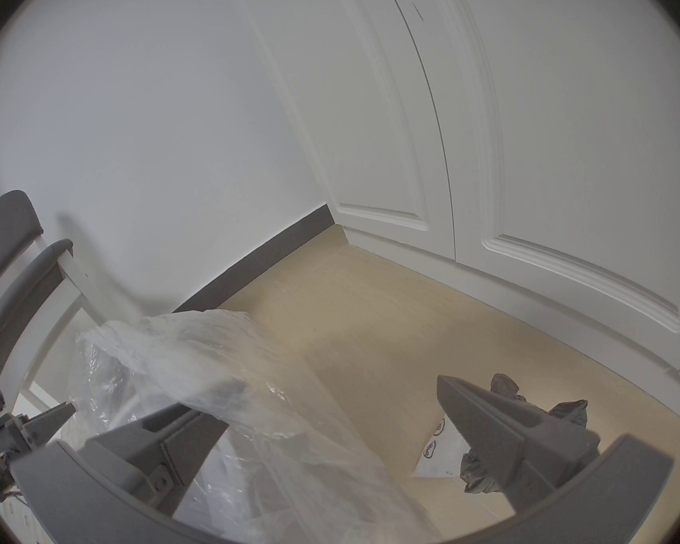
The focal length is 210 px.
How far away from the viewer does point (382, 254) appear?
21.58 inches

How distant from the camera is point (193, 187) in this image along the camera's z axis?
1.766ft

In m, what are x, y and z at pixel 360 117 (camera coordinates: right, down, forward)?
(0.034, -0.250, 0.289)

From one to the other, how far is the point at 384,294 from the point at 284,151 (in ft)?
1.920

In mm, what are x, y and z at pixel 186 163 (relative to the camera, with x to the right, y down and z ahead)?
(-469, -337, 499)

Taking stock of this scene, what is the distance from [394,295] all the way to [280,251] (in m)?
0.494

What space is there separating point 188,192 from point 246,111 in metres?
0.319

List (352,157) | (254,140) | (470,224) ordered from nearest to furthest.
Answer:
(470,224) → (352,157) → (254,140)

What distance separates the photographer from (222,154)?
550 millimetres

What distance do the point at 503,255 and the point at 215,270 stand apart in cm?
78.5

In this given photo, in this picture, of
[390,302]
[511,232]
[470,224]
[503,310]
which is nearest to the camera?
[511,232]

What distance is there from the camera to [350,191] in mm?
457

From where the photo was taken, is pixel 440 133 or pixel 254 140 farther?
pixel 254 140

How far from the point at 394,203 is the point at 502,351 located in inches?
12.23

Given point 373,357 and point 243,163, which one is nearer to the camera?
point 373,357

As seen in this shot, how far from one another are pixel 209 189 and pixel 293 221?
0.318 metres

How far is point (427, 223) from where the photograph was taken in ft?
1.071

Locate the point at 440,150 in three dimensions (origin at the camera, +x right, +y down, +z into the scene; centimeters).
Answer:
(12.7, -15.5, 22.6)

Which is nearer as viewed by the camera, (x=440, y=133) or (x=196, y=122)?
(x=440, y=133)

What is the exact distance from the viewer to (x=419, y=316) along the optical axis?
374 millimetres

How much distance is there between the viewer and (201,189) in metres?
0.553

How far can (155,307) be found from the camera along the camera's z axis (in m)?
0.572

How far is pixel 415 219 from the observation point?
0.350 metres
